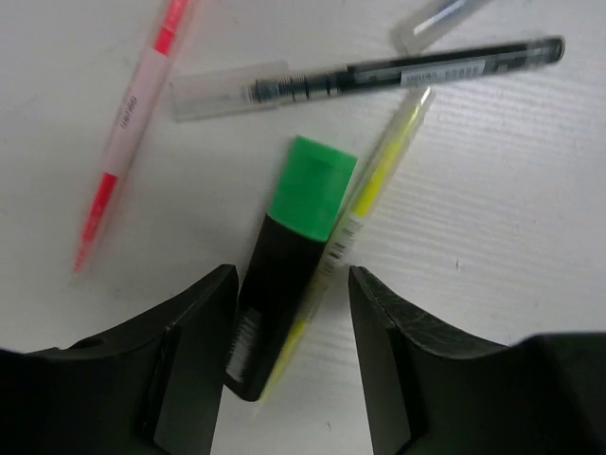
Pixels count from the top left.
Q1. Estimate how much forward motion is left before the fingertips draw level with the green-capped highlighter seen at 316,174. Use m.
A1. 0.020 meters from the fingertips.

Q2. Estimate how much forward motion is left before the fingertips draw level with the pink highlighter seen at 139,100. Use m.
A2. 0.043 meters from the fingertips.

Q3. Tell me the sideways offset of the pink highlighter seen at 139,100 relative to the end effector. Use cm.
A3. Should be 5.6 centimeters left.

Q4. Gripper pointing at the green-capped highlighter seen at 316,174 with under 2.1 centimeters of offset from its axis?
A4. no

